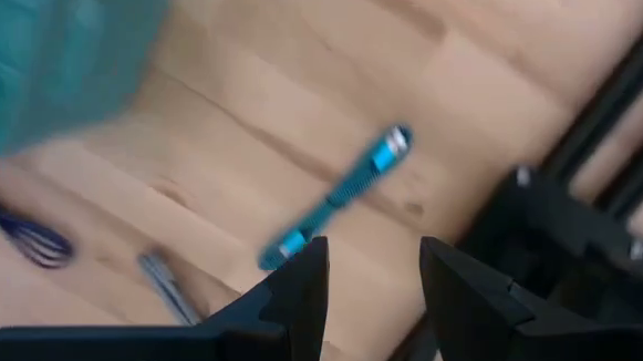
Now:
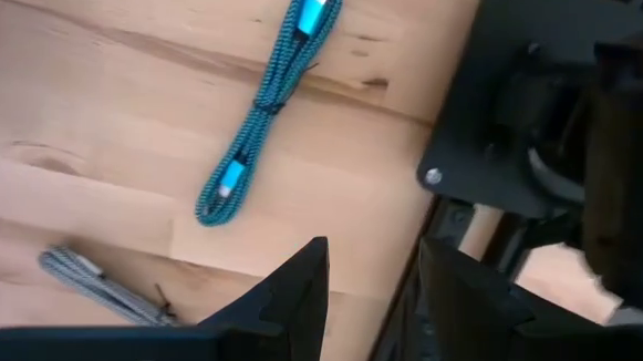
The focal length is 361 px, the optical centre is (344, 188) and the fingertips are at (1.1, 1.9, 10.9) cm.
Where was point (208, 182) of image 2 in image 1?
[273, 239]
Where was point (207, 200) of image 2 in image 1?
[267, 252]
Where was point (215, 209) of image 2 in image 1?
[271, 260]
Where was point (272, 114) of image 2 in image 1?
[335, 207]
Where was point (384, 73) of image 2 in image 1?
[422, 203]
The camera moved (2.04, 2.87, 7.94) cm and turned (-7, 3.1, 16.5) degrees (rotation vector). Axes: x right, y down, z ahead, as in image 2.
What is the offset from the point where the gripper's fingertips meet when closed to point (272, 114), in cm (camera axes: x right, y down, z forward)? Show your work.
In image 1: (335, 207)
Lens distortion: small
Corrected for the turn = (335, 207) rotated by (7, -3.1, -16.5) degrees = (315, 168)
Disparity in y = 168 - 114 = 54 px
Pixels from centre = 168 - 188 = -20 px
Depth = (focal length * move down - pixels from centre * move ahead) / disparity = (361 * 2.87 - (-20) * 7.94) / 54 = (1036.07 - (-158.8)) / 54 = 1194.87 / 54 = 22.1 cm
Right of the camera = (x - centre x) * depth / focal length = (272 - 344) * 22.1 / 361 = -4.4 cm
Down from the camera = (y - centre y) * depth / focal length = (114 - 188) * 22.1 / 361 = -4.5 cm
From the fingertips = (right, down, depth) - fingertips = (-4.4, -4.5, 22.1) - (1.1, 1.9, 10.9) = (-5.5, -6.4, 11.2) cm
Between the fingers? no
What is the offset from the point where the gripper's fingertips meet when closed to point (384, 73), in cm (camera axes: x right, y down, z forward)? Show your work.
In image 1: (422, 203)
Lens distortion: small
Corrected for the turn = (422, 203) rotated by (7, -3.1, -16.5) degrees = (397, 140)
Disparity in y = 140 - 73 = 67 px
Pixels from centre = 140 - 188 = -48 px
Depth = (focal length * move down - pixels from centre * move ahead) / disparity = (361 * 2.87 - (-48) * 7.94) / 67 = (1036.07 - (-381.12)) / 67 = 1417.19 / 67 = 21.2 cm
Right of the camera = (x - centre x) * depth / focal length = (384 - 344) * 21.2 / 361 = 2.3 cm
Down from the camera = (y - centre y) * depth / focal length = (73 - 188) * 21.2 / 361 = -6.8 cm
From the fingertips = (right, down, depth) - fingertips = (2.3, -6.8, 21.2) - (1.1, 1.9, 10.9) = (1.2, -8.7, 10.3) cm
Between the fingers? no
